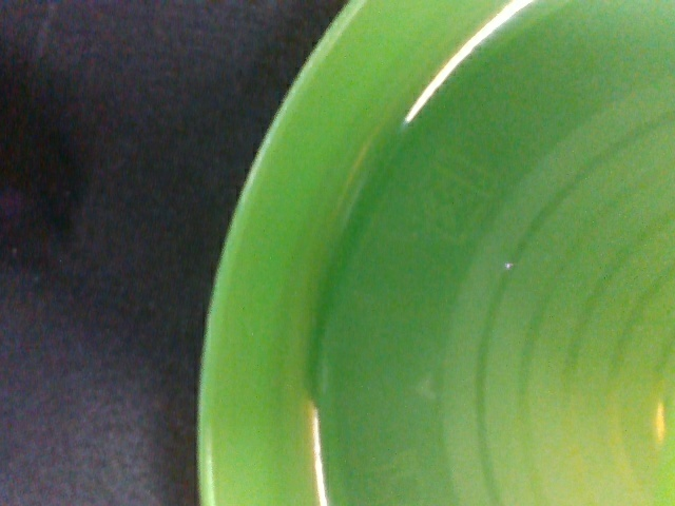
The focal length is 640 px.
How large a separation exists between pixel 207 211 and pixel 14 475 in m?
0.055

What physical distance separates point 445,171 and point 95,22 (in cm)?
6.3

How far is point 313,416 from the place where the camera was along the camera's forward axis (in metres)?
0.105

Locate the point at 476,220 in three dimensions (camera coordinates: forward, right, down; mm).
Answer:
(105, 22, -5)

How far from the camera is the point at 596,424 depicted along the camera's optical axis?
105 mm

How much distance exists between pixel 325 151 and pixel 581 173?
0.042 m

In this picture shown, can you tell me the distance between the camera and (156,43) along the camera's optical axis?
0.108m

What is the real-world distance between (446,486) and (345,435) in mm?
18

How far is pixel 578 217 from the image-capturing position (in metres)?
0.105

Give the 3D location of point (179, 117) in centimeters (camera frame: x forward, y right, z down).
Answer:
(10.8, -2.7, -2.3)

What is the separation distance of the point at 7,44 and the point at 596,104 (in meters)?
0.098

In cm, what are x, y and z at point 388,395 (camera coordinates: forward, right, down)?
(10.5, 0.8, 2.3)

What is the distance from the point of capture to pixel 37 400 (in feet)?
0.356

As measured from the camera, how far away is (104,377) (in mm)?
108

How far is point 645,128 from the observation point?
0.342 ft

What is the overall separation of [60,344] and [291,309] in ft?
0.133

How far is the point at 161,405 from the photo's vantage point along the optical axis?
0.108 meters

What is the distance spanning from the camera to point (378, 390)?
4.15 inches
